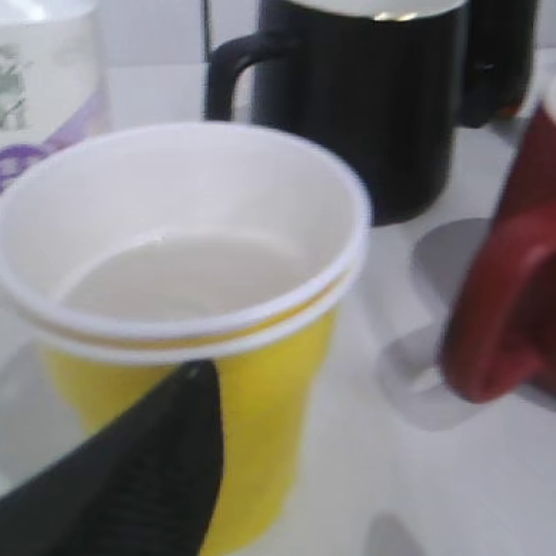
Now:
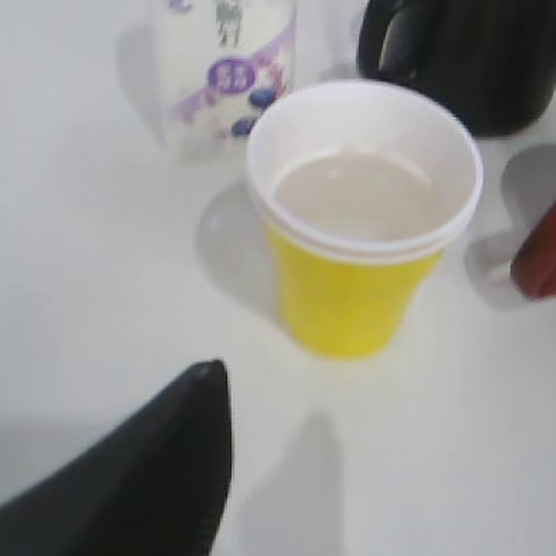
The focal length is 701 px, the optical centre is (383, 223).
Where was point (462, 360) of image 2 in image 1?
[398, 512]
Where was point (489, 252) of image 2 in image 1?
[407, 352]
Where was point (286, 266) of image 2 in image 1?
[76, 403]
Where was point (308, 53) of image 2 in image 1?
hidden
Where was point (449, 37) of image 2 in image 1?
[312, 103]
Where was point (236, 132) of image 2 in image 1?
hidden
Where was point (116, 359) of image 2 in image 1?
out of view
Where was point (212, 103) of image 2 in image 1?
hidden
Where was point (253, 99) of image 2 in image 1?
hidden
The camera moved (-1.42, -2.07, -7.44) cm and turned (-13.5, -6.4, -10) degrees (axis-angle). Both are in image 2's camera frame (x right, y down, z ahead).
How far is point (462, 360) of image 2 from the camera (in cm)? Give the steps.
Match in image 1: (398, 512)
Lens distortion: small
Corrected for the turn = (398, 512) rotated by (13.5, 6.4, 10) degrees = (440, 339)
Parallax in x = 440 - 462 = -22 px
Pixels from centre = 440 - 383 = 57 px
Depth = (focal length * move right - pixels from centre * move ahead) / parallax = (701 * (-1.42) - 57 * (-7.44)) / (-22) = (-995.42 - (-424.08)) / (-22) = -571.34 / (-22) = 26.0 cm
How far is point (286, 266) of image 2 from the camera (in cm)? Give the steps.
Match in image 1: (76, 403)
Lens distortion: small
Corrected for the turn = (76, 403) rotated by (13.5, 6.4, 10) degrees = (160, 185)
Parallax in x = 160 - 286 = -126 px
Pixels from centre = 160 - 383 = -223 px
Depth = (focal length * move right - pixels from centre * move ahead) / parallax = (701 * (-1.42) - (-223) * (-7.44)) / (-126) = (-995.42 - 1659.12) / (-126) = -2654.54 / (-126) = 21.1 cm
